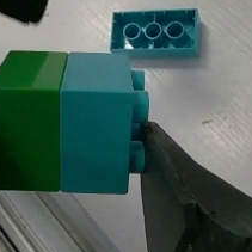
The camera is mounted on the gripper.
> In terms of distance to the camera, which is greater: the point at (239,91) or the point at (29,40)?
The point at (29,40), it's more distant.
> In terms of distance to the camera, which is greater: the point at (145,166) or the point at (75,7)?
The point at (75,7), it's more distant.
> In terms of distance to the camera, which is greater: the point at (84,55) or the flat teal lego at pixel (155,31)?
The flat teal lego at pixel (155,31), it's more distant.
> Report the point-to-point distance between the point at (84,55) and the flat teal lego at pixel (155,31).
About 21 cm, straight-line.
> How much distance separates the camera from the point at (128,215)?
About 34 cm from the camera.
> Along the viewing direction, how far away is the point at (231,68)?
Roughly 34 cm.
